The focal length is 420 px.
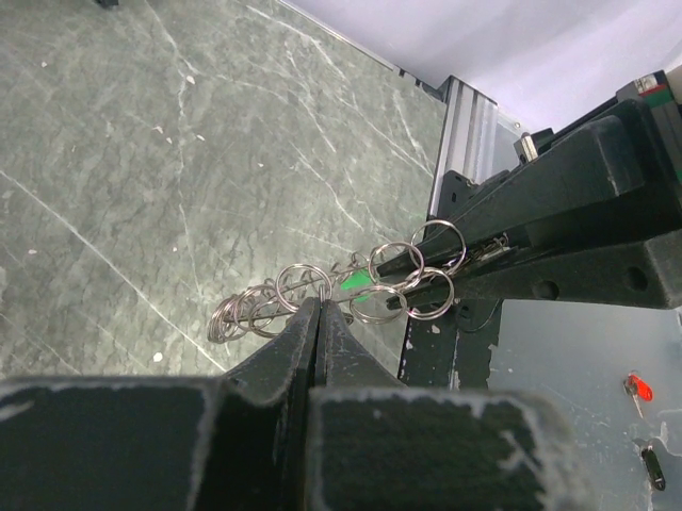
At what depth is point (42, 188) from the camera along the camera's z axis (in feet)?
1.160

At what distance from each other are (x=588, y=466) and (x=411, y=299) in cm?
46.4

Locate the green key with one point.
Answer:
(357,280)

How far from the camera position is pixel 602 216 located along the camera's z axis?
141 mm

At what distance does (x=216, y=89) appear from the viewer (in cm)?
46.6

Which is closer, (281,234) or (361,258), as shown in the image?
(281,234)

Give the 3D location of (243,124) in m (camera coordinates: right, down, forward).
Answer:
(-0.108, -0.150, 0.464)

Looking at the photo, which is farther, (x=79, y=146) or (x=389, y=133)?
(x=389, y=133)

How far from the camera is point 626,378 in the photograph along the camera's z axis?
58.0 centimetres

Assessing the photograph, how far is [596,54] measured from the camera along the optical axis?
581 mm

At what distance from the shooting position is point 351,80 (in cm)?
56.3

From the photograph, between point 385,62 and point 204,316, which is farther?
point 385,62

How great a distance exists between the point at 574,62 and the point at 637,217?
0.595 meters

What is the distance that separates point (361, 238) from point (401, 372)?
0.497 ft

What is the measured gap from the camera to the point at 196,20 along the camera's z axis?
0.489 metres

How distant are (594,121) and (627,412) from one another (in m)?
0.591

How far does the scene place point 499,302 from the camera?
0.523 m

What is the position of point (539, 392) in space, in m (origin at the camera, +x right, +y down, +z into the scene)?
(0.242, 0.162, 0.502)
